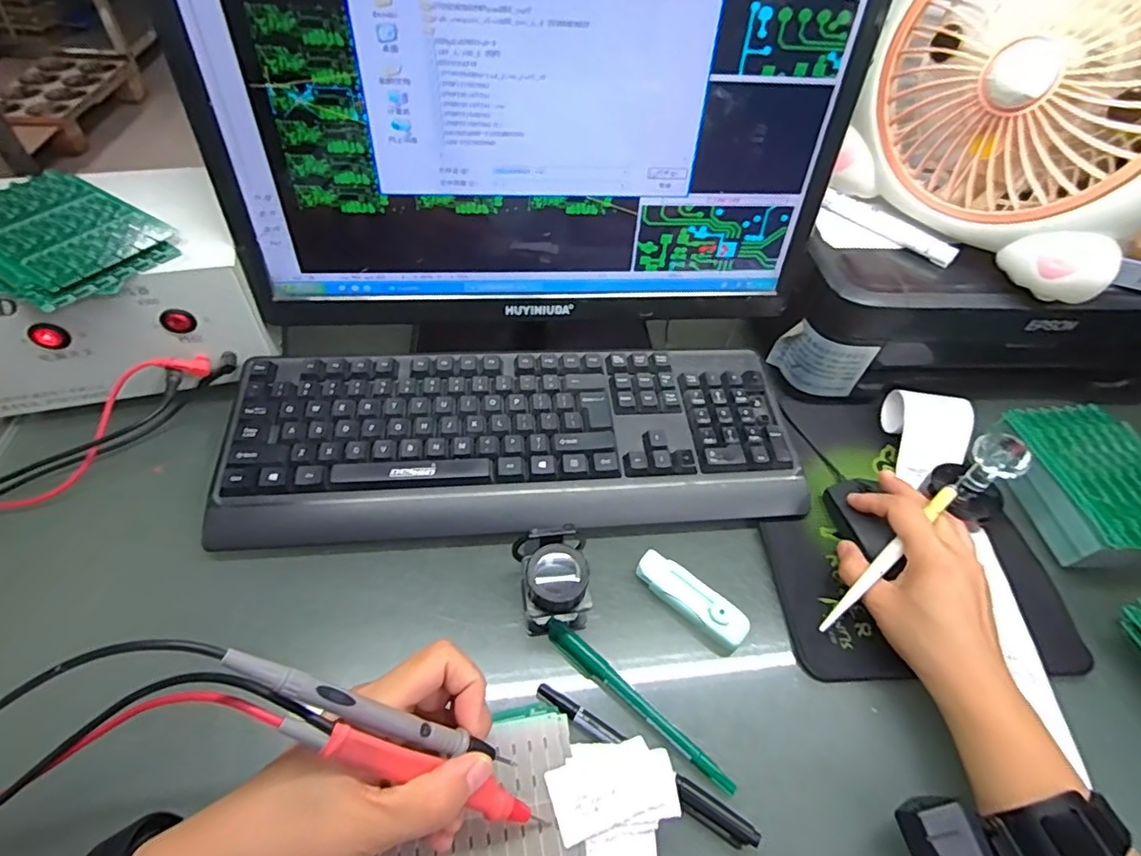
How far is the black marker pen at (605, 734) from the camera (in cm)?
31.8
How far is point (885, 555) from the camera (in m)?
0.376
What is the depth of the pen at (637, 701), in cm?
33.8
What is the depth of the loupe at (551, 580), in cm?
35.9
